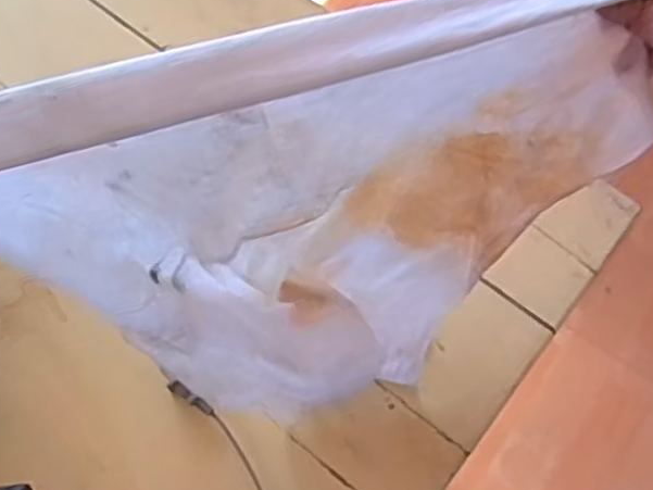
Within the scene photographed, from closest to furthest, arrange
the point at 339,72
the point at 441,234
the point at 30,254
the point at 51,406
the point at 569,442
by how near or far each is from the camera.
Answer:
the point at 339,72 → the point at 30,254 → the point at 441,234 → the point at 51,406 → the point at 569,442

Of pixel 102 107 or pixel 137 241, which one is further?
pixel 137 241

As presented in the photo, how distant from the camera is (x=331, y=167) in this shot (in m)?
0.438

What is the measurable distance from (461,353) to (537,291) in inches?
3.50

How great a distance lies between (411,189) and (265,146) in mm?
141

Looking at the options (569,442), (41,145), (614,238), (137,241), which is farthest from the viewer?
(569,442)

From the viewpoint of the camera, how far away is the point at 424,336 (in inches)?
23.75

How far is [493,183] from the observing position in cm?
48.5

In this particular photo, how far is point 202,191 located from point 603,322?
1321mm

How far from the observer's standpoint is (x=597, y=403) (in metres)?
1.500

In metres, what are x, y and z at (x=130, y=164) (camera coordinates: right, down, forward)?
(-0.104, -0.043, 0.387)

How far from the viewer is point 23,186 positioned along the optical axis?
1.205ft

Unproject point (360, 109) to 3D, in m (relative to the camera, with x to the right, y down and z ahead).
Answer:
(0.017, -0.073, 0.406)

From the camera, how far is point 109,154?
0.381m

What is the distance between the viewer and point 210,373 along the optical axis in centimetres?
51.4

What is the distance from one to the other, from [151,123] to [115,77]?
2.4 cm

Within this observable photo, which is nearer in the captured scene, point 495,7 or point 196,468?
point 495,7

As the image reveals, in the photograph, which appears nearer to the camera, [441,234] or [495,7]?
[495,7]

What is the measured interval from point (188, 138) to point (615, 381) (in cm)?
134.0

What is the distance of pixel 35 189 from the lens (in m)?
0.374

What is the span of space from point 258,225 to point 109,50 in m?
0.365

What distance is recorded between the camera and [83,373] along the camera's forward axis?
597 mm

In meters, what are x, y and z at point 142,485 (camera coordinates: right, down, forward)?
(-0.144, 0.189, 0.566)
